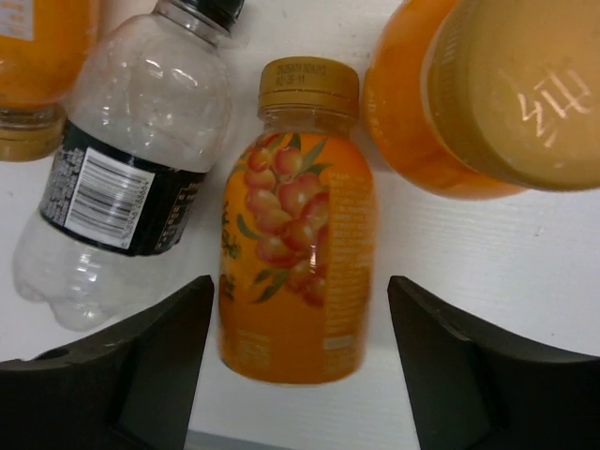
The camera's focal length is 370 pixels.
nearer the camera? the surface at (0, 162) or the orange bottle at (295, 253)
orange bottle at (295, 253)
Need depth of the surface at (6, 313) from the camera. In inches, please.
8.9
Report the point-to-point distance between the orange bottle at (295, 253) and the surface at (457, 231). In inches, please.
3.8
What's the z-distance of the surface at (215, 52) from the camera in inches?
5.7
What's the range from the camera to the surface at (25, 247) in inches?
5.7
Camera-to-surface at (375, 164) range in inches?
6.8
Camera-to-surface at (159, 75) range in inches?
5.1
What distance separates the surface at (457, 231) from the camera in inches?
6.9
